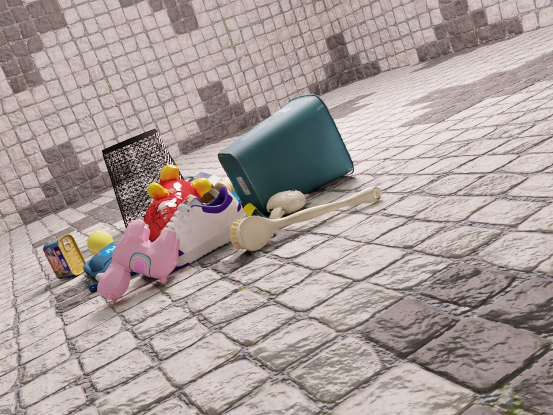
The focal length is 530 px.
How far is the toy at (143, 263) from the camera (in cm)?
93.8
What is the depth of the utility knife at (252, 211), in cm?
103.8
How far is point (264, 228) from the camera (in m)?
0.883
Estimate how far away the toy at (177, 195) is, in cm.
114.7
